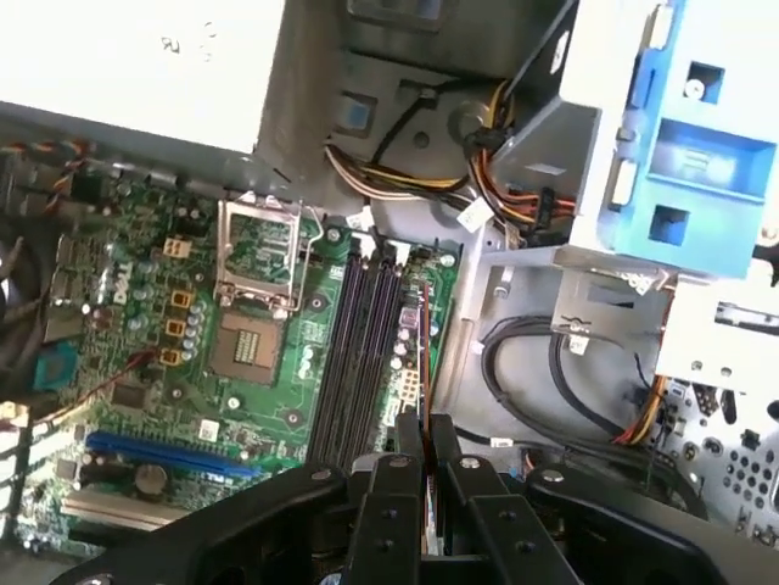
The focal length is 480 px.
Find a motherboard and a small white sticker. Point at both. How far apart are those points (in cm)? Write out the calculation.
Motherboard: at (236, 338), depth ≈ 29.7 cm
Small white sticker: at (477, 213), depth ≈ 27.1 cm
Difference in the image plane ≈ 16.1 cm
Depth difference = 29.7 - 27.1 = 2.6 cm
Distance = √(difference in the image plane² + depth difference²) = √(16.1² + 2.6²) = 16.3 cm
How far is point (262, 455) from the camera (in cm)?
30.4
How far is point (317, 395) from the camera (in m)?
0.303
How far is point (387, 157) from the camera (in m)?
0.301
